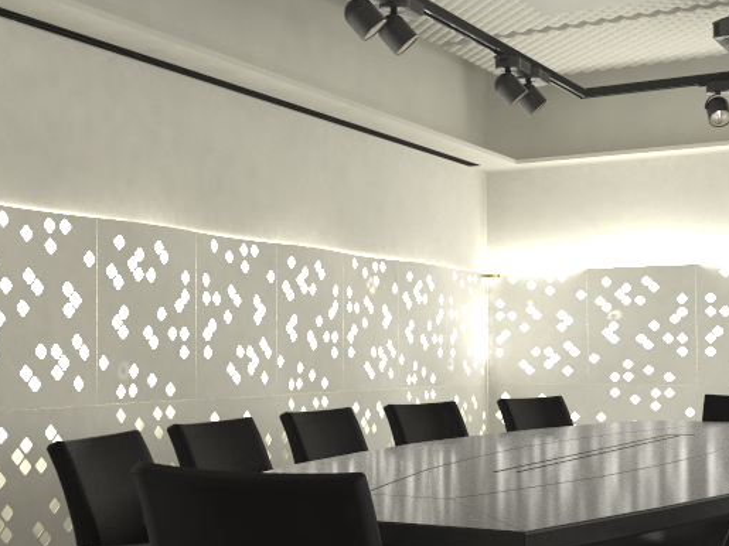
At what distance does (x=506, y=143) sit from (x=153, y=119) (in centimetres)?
333

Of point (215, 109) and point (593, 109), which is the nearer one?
point (215, 109)

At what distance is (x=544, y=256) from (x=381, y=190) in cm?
147

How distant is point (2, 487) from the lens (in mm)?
3841

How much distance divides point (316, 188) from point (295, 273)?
0.52m

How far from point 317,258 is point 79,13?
1.95m

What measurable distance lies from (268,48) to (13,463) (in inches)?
92.8

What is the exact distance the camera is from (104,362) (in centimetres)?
441

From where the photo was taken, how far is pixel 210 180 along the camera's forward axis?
199 inches

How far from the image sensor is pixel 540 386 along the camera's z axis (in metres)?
7.27

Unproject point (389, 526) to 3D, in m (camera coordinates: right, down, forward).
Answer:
(0.04, 0.41, 2.02)

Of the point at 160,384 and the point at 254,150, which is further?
the point at 254,150

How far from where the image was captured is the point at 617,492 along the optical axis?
97.1 inches

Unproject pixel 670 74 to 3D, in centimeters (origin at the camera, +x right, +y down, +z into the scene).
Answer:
(169, -110, 721)

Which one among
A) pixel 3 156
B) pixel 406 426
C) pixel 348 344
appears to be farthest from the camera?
pixel 348 344

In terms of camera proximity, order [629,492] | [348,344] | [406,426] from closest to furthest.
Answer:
[629,492] < [406,426] < [348,344]

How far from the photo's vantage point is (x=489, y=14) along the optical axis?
233 inches

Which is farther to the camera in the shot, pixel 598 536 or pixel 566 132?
pixel 566 132

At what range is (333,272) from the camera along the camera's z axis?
5.80 meters

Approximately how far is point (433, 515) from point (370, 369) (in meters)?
3.97

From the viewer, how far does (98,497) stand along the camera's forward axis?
2.54m

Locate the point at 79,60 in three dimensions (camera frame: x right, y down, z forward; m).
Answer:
(-0.99, -0.74, 4.37)

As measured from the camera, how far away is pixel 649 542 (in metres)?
2.87
